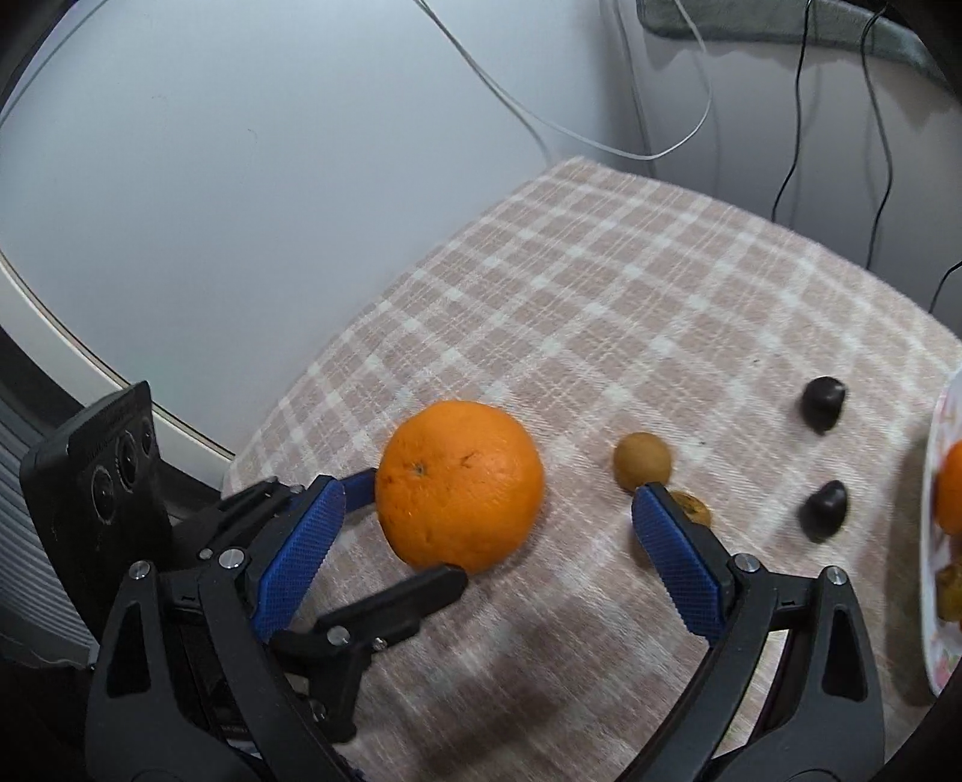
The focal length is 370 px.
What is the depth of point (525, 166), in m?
0.327
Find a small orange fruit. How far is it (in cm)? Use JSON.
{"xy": [459, 484], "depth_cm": 12.3}
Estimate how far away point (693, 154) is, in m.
0.354
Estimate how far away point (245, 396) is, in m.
0.273
